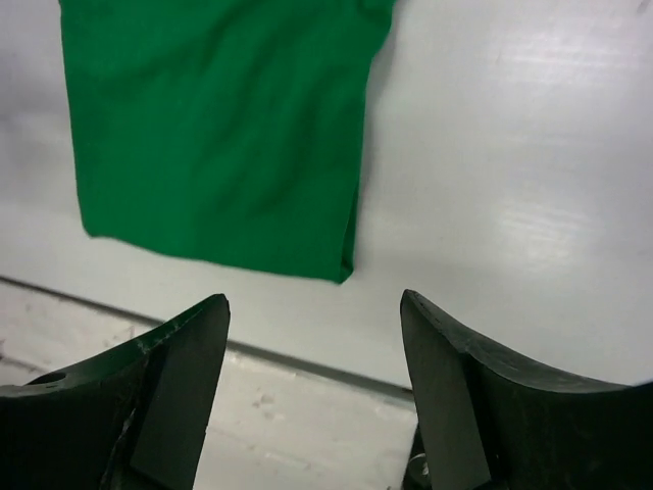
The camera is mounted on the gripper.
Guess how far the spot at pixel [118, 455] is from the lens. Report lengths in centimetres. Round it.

7 centimetres.

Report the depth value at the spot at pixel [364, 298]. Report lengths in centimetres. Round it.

It's about 27 centimetres away.

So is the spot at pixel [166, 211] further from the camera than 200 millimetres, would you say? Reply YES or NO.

YES.

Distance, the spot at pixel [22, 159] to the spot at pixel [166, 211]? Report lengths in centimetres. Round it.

Just about 14 centimetres.

